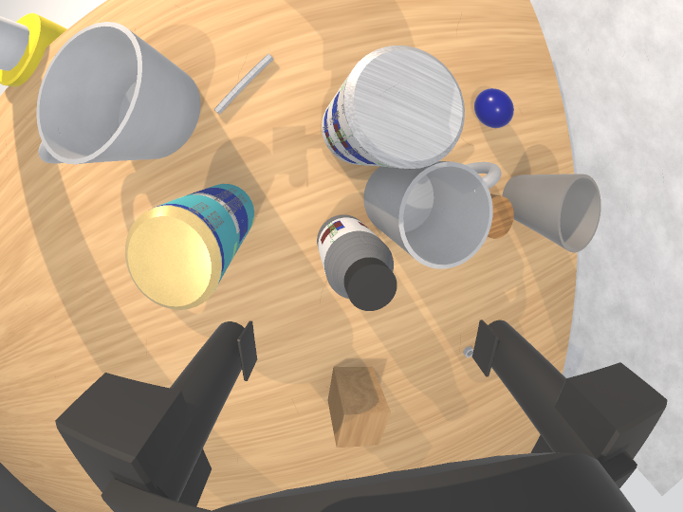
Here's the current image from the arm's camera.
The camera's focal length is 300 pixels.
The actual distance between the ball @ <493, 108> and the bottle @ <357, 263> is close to 0.19 m.
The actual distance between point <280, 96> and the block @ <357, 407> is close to 0.29 m.
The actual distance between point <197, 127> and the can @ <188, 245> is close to 0.16 m.
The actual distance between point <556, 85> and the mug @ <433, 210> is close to 0.24 m.
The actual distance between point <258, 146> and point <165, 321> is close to 0.20 m.
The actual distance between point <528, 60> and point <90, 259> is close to 0.53 m.
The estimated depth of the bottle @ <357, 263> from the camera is 0.17 m.
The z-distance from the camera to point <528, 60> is 0.24 m.
